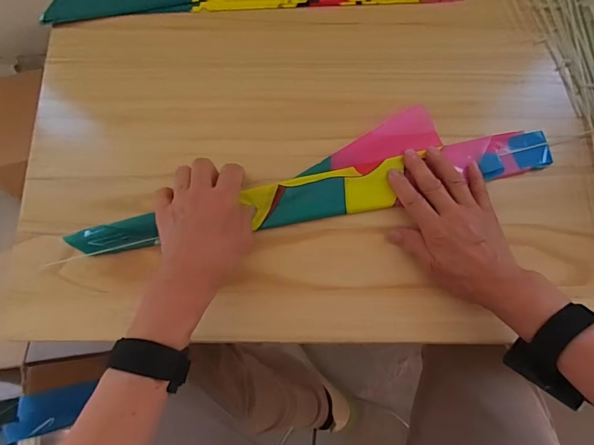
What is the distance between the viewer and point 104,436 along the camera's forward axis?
0.873 ft

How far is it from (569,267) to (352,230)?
23.1 cm

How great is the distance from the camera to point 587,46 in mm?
457

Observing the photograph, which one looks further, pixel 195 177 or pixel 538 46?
pixel 538 46

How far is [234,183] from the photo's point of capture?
391 mm

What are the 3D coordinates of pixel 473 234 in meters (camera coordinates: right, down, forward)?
(0.174, 0.013, 0.377)

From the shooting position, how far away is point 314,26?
1.664 ft

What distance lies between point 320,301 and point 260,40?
343mm

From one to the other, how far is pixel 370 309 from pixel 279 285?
0.108 meters

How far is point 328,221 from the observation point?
44.4 cm

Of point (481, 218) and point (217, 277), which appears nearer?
point (217, 277)

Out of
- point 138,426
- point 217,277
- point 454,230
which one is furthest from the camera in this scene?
point 454,230

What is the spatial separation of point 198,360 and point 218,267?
0.610 feet

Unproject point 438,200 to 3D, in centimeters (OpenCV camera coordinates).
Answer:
(14.8, -2.3, 40.2)

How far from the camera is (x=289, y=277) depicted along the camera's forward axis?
1.449 ft

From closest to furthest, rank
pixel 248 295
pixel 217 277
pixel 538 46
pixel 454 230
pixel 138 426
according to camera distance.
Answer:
pixel 138 426 < pixel 217 277 < pixel 454 230 < pixel 248 295 < pixel 538 46

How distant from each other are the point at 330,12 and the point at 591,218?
39.4cm

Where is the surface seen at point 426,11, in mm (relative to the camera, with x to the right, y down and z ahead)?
(165, -266, 492)

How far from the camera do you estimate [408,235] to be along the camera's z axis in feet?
1.333

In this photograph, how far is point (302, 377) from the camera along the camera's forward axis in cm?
69.2

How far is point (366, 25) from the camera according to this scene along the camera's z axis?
499 millimetres

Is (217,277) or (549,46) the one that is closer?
(217,277)

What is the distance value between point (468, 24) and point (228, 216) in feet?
1.281
